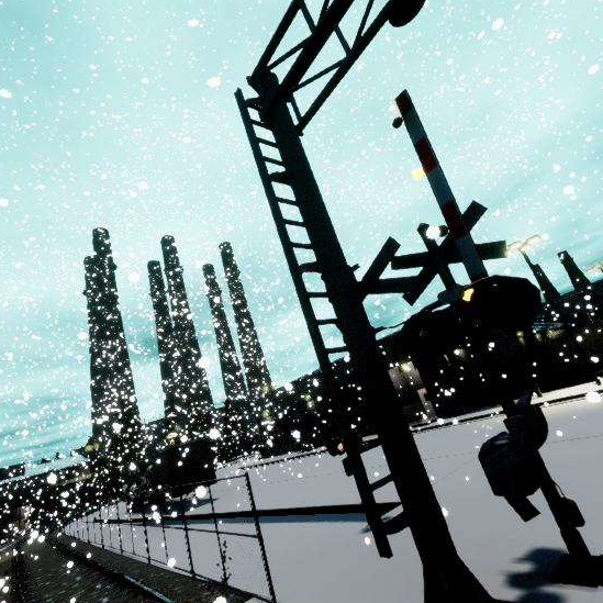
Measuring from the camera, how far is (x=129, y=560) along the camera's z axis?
12525 millimetres

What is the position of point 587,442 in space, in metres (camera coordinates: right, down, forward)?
(8.05, 3.98, 10.29)

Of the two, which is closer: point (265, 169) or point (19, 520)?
point (265, 169)

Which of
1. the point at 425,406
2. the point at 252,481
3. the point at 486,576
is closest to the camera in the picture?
the point at 486,576

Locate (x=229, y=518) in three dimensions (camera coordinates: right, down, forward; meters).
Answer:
(-3.55, 10.57, 16.94)

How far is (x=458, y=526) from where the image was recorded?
275 inches

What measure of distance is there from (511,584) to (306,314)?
4407 millimetres

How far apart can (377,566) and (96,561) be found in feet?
42.8

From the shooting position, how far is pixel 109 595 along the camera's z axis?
890cm

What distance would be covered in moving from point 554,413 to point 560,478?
12.4 metres

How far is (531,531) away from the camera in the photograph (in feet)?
19.6

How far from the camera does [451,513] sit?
25.5 feet

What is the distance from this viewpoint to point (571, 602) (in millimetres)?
4038

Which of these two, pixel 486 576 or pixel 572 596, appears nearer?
pixel 572 596

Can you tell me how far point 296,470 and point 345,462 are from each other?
19.6 meters

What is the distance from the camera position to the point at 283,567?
8.03 meters

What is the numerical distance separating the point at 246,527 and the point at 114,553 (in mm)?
6148

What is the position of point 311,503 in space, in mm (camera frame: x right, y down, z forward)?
(328, 7282, 12679)

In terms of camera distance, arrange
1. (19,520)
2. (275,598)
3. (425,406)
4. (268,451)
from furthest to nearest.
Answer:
(19,520)
(268,451)
(425,406)
(275,598)

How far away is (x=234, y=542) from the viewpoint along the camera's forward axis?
37.8ft

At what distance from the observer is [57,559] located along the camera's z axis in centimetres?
1664

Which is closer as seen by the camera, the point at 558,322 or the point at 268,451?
the point at 268,451

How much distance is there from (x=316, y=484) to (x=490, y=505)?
10030 mm
